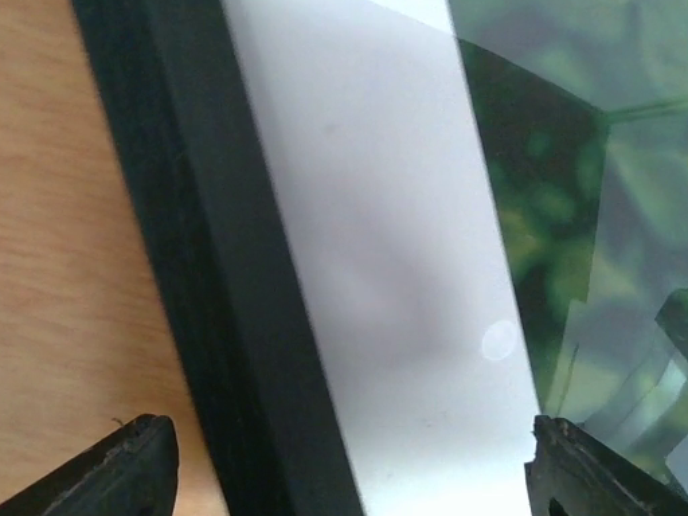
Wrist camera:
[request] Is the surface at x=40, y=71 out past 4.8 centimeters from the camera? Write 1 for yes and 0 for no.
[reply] 1
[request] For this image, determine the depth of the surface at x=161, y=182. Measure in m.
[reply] About 0.103 meters.
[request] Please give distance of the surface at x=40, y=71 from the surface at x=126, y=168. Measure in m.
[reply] About 0.025 meters.
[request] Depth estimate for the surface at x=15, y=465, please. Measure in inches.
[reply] About 4.2 inches.
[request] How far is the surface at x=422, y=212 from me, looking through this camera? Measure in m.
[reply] About 0.119 meters.
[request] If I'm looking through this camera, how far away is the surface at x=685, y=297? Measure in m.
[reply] About 0.133 meters.
